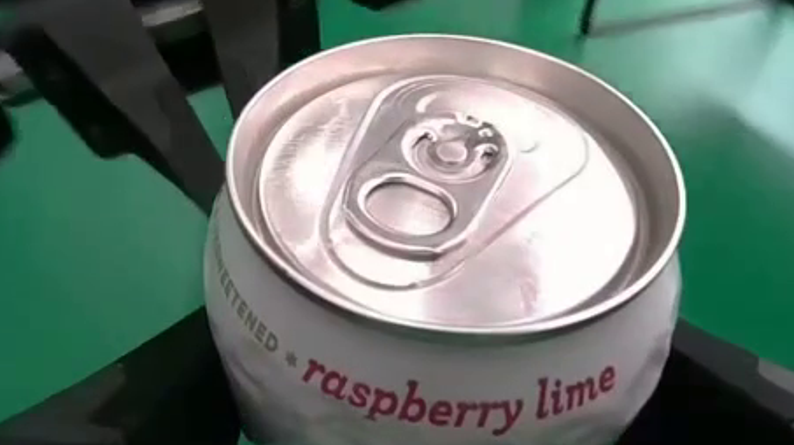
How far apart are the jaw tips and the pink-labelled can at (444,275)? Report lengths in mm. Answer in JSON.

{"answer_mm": 47}

